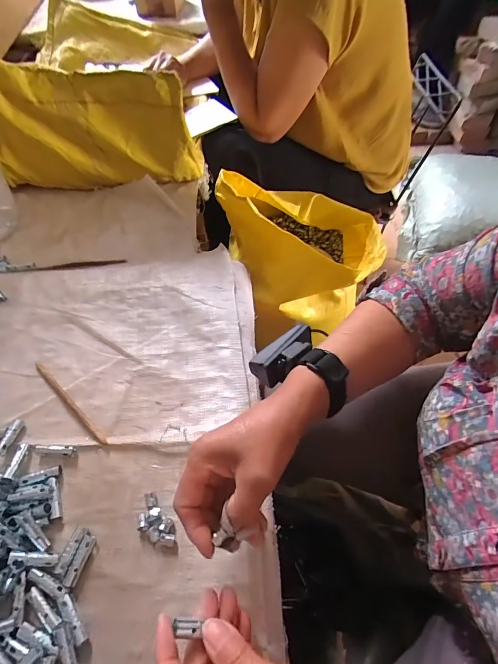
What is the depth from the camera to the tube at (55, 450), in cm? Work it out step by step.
Edge pixels: (33, 448), (77, 451)
Physical size across the view ~ 4.6 cm
Size in the image = sqrt((77 - 33)**2 + (451 - 448)**2) = 44 px
Focal length ~ 360 px
Distance from the camera = focal length * physical size / size in the image = 360 * 4.6 / 44 = 37.6 cm
